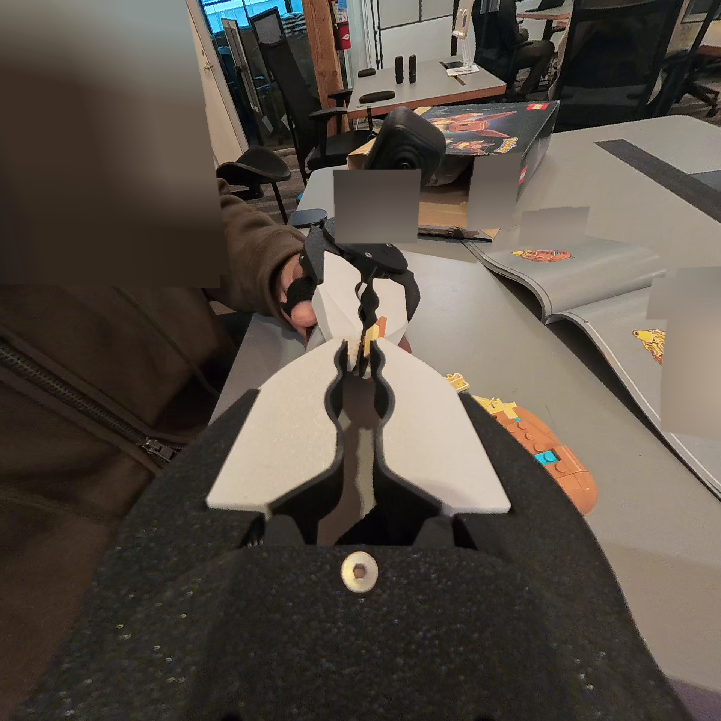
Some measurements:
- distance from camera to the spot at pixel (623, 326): 10 inches
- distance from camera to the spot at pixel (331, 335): 6 inches
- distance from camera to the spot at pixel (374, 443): 10 inches
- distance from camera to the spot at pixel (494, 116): 20 inches
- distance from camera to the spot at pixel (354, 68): 175 inches
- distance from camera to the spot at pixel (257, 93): 57 inches
